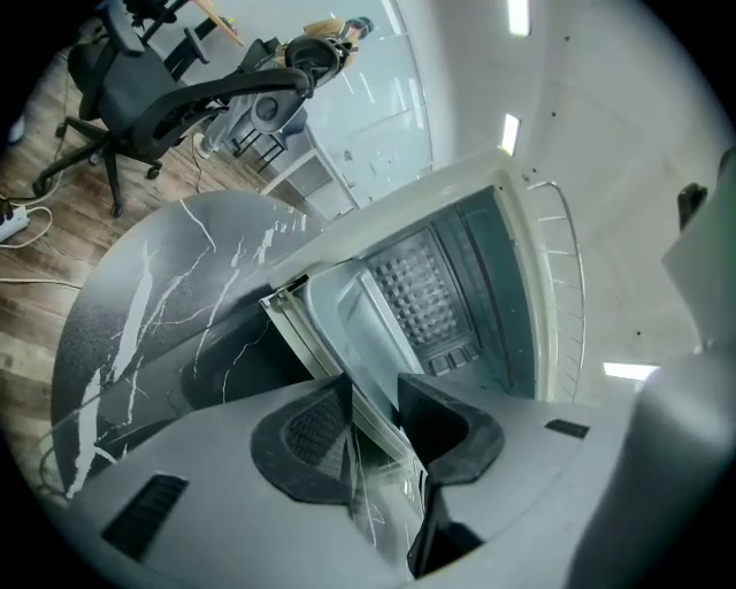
Depth reading at the surface at (280,158)? -> 183.5cm
If I'm looking through this camera, how far away is the surface at (321,264)? -> 14.8cm
From where the camera stands, is the surface at (290,241) or the surface at (312,270) closer? -> the surface at (312,270)
Could you estimate how far the surface at (474,400) is from the camera? -> 6.6cm
Measure the straight-line distance from the surface at (474,400) to the surface at (321,264). -> 14.4cm
depth from camera for the surface at (391,186) -> 304.1cm
From this vantage point, how far off is the surface at (252,247)? -> 18.0cm
